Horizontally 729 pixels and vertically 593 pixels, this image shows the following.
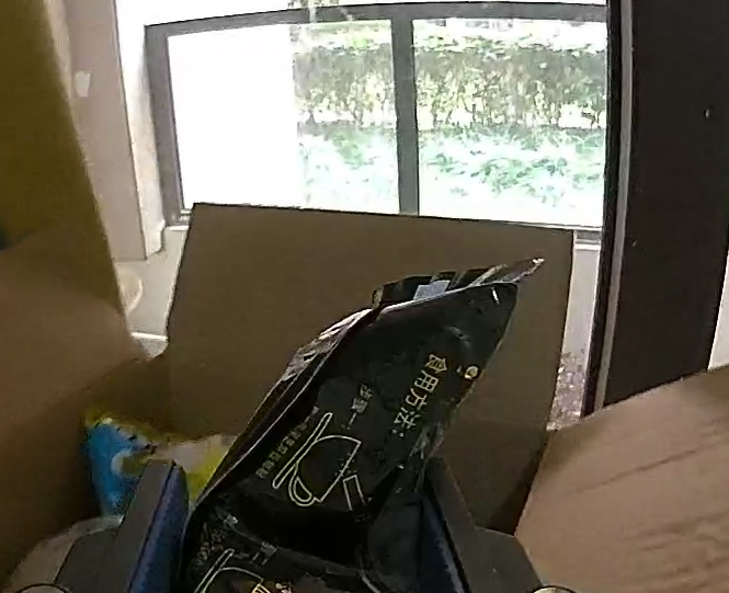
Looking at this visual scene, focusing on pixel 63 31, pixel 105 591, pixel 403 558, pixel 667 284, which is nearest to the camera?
pixel 105 591

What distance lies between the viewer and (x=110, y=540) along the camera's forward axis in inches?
3.54

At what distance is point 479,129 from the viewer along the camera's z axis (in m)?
1.740

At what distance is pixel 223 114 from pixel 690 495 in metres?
1.820

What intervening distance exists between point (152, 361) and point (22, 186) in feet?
0.486

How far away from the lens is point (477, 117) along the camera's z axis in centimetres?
172.7

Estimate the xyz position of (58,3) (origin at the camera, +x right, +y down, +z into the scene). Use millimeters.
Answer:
(-814, -804, 1581)

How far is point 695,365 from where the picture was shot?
14.29 inches

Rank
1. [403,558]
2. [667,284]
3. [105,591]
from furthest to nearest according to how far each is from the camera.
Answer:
[667,284] > [403,558] > [105,591]

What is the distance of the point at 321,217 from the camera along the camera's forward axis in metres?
0.426

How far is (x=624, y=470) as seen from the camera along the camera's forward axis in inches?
10.64

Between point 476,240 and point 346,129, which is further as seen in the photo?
point 346,129

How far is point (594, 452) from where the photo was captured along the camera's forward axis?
299 millimetres

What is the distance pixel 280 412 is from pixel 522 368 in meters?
0.274

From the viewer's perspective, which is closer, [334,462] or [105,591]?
[105,591]

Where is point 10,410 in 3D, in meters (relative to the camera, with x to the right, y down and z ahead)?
(-0.202, 0.066, 0.346)

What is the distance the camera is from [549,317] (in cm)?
36.4

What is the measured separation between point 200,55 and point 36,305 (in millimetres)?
1581

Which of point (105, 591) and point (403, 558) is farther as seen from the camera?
point (403, 558)

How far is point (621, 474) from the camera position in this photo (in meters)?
0.270

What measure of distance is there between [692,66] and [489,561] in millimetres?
308

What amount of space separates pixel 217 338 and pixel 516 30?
1.447 meters

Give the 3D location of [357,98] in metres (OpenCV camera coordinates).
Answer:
(-0.012, -0.533, 1.769)
